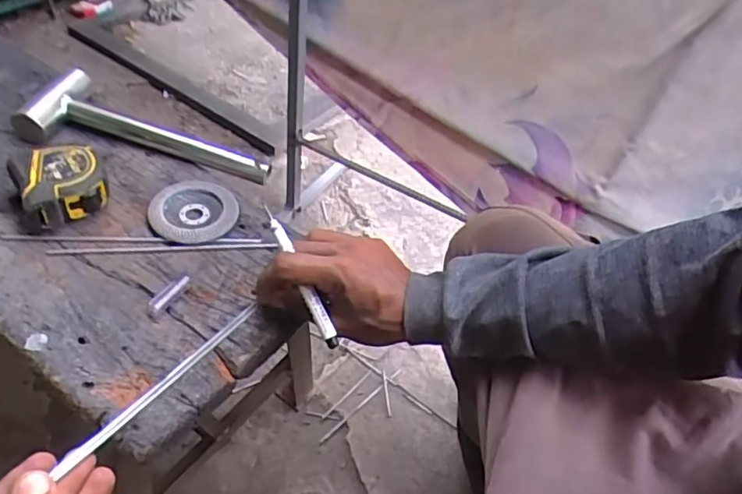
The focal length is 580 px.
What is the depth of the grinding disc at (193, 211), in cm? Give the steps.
Opposite edges: (147, 210), (240, 211)
Physical size across the line of sight ≈ 9.0 cm
Size in pixels = sqrt((240 - 147)^2 + (211 - 210)^2) = 93 px
Distance = focal length * physical size / size in pixels = 580 * 9.0 / 93 = 56.1 cm
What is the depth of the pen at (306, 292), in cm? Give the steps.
Opposite edges: (266, 206), (336, 347)
Physical size across the line of sight ≈ 12.4 cm
Size in pixels = sqrt((336 - 266)^2 + (347 - 206)^2) = 157 px
Distance = focal length * physical size / size in pixels = 580 * 12.4 / 157 = 45.8 cm
